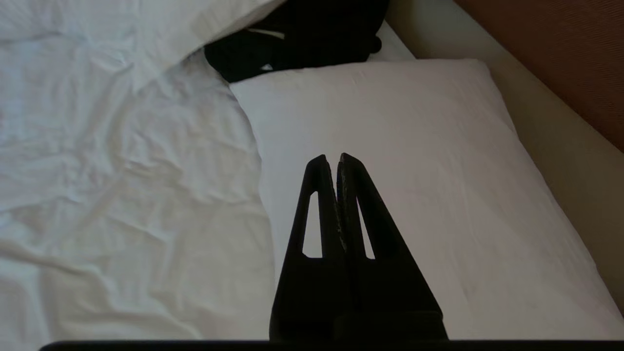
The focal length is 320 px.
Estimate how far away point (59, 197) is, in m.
0.536
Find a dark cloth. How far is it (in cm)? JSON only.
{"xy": [325, 28], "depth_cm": 65.3}
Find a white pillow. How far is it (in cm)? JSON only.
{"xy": [412, 115], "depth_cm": 38.7}
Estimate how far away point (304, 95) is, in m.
0.435
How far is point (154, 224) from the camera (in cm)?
51.8
